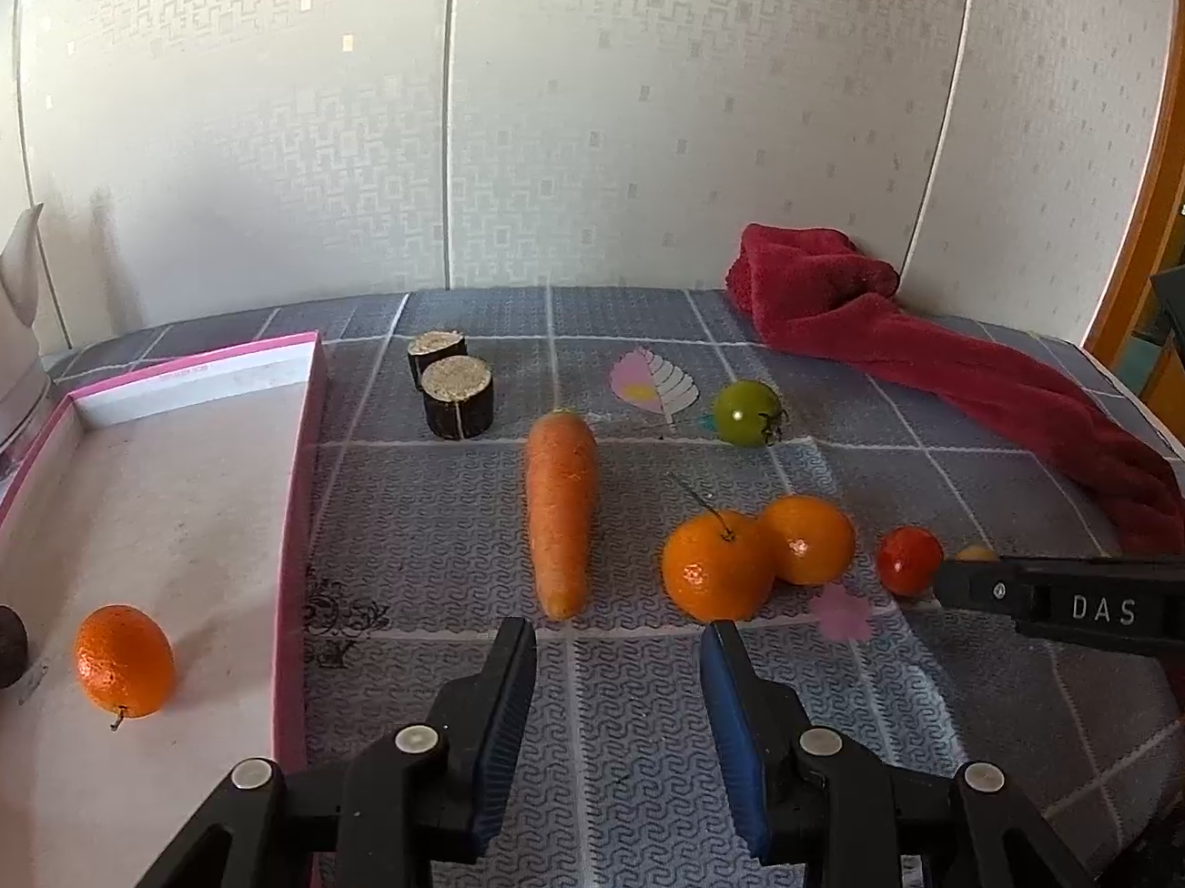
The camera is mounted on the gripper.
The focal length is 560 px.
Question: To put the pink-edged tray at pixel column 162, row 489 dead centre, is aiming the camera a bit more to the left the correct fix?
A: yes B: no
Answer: A

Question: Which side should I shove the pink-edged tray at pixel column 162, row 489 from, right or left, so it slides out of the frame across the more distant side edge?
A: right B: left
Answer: B

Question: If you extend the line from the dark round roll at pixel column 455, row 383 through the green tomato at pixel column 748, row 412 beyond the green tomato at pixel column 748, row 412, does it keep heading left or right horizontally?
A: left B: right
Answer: B

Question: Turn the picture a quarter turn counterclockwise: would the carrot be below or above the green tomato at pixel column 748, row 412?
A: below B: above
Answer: A

